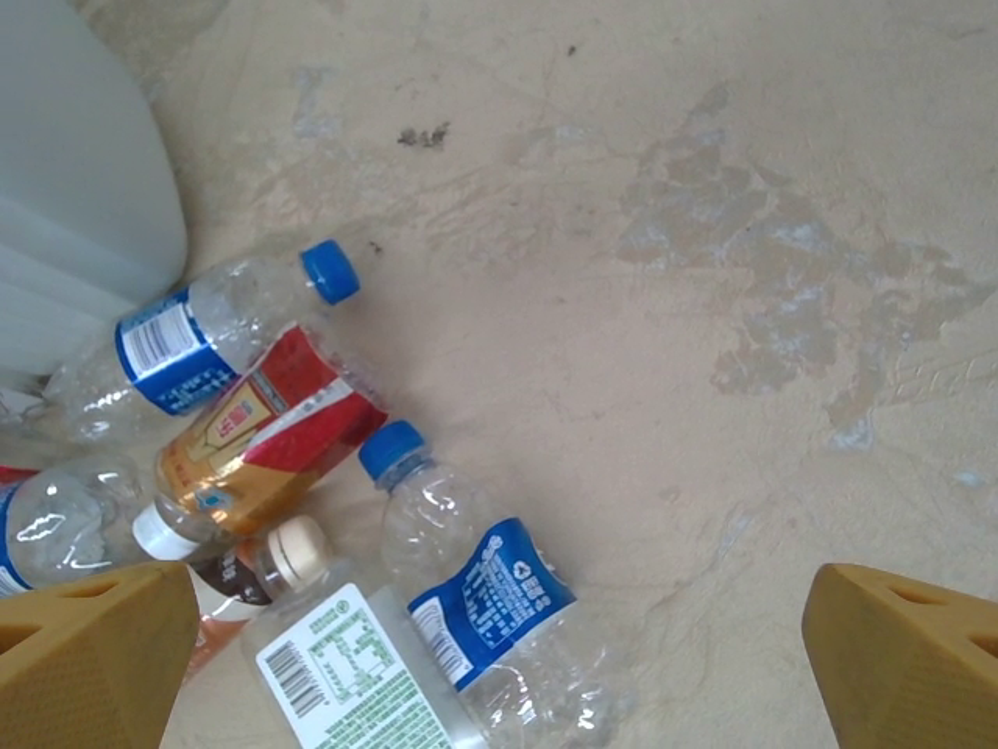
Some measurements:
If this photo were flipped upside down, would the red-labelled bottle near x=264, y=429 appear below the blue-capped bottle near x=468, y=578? yes
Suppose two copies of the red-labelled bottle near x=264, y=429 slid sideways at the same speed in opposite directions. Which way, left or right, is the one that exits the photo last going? right
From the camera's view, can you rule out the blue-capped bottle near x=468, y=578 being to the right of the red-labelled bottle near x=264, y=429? no
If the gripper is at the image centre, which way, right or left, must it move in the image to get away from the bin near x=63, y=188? right
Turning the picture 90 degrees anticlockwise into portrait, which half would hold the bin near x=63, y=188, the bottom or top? bottom
